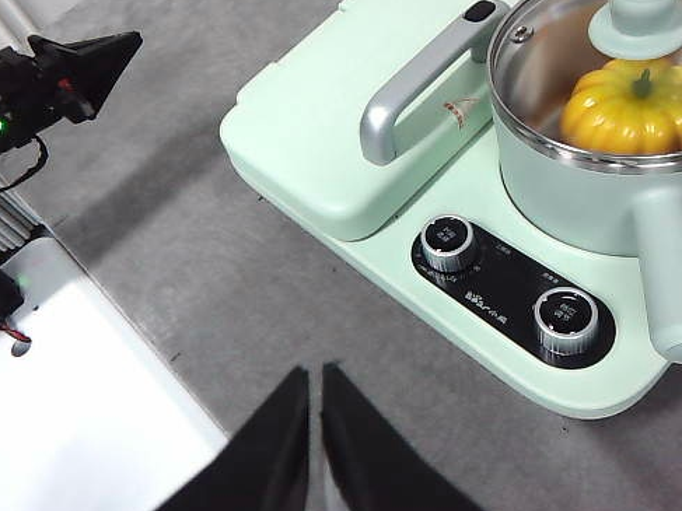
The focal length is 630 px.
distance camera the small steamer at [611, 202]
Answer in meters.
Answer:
0.342 meters
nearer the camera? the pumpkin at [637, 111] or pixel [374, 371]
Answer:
The pumpkin at [637, 111]
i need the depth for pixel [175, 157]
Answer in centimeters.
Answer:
61.7 centimeters
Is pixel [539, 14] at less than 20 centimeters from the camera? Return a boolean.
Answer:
False
